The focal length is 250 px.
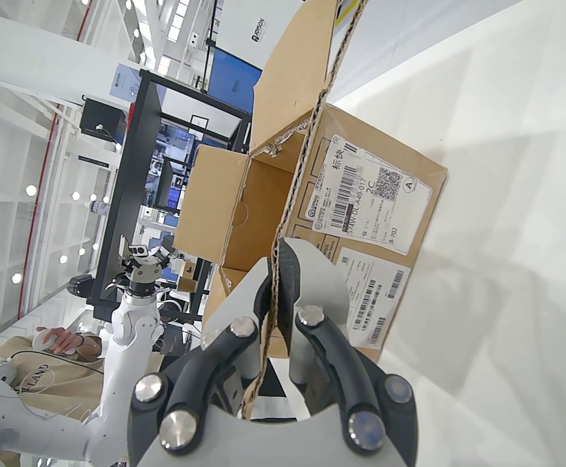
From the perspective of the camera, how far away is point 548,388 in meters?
0.147

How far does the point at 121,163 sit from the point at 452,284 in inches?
36.80

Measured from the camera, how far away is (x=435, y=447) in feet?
0.658

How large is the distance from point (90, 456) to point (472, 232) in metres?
0.796

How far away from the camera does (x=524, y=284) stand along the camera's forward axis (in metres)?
0.178

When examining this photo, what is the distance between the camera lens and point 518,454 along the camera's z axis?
149 millimetres

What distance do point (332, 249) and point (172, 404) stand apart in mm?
191

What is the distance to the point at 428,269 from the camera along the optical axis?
0.839ft

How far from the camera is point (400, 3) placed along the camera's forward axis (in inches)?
61.39

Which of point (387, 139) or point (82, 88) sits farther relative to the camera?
point (82, 88)

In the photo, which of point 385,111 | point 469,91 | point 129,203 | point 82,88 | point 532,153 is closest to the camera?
point 532,153

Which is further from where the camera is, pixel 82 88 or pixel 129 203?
pixel 82 88

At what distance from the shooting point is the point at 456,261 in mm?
232

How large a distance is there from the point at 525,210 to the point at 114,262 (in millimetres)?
1048

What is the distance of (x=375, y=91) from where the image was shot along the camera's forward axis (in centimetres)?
44.0

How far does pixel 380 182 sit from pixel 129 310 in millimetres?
584

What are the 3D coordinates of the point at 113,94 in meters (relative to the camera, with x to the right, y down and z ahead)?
(-2.085, -1.684, 3.064)

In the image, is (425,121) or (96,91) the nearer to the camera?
(425,121)

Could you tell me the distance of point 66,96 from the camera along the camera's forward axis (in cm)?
297.7

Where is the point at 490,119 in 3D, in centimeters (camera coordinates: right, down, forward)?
(19.9, -10.9, 23.5)

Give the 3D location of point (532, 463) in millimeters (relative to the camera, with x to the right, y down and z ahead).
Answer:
(164, 150, 140)

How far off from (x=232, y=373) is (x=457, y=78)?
370 millimetres

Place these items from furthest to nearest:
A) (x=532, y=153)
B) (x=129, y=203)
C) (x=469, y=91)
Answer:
(x=129, y=203) → (x=469, y=91) → (x=532, y=153)
